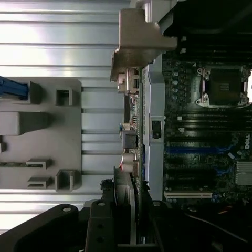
### dist the point at [69, 129] to the point at [38, 219]?
[A] 8.9 centimeters
[B] 30.4 centimeters
[C] 16.4 centimeters
[B] 30.4 centimeters

### dist the point at [140, 207] to the point at [141, 47]?
[A] 13.4 centimeters
[B] 8.3 centimeters
[B] 8.3 centimeters

### dist the point at [61, 88] to the point at [204, 94]?
[A] 41.0 centimeters
[B] 66.8 centimeters
[C] 15.4 centimeters
[D] 25.1 centimeters
[D] 25.1 centimeters

### What's the range from the camera to the point at [38, 219]?
[A] 8.8 centimeters
[B] 19.0 centimeters
[C] 41.3 centimeters
[D] 4.0 centimeters
[A] 8.8 centimeters

### How far off is the point at [204, 94] from whoever took this picture?
[A] 25.5 centimeters
[B] 38.1 centimeters
[B] 38.1 centimeters

### Does the point at [70, 129] or the point at [141, 47] sit farther from the camera?
[A] the point at [141, 47]
[B] the point at [70, 129]
[B] the point at [70, 129]

